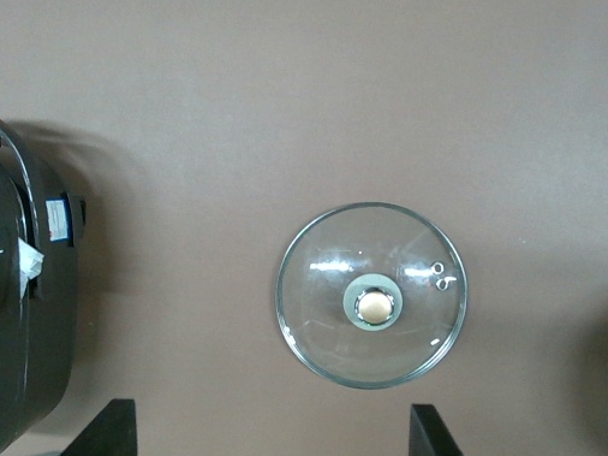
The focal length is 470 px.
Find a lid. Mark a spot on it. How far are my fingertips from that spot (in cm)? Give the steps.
Where the fingertips would meet: at (273, 429), depth ≈ 16.4 cm
Lid: at (373, 289), depth ≈ 55.2 cm
Forward = object depth - fingertip depth = 55.2 - 16.4 = 38.8 cm
Right of the fingertips ≈ 9.3 cm
Down from the fingertips ≈ -1.9 cm
Distance = √(forward² + right² + down²) = √(38.8² + 9.3² + (-1.9)²) = 39.9 cm
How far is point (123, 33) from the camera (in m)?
0.57
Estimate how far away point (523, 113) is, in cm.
55.6
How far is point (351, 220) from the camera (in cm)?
58.0
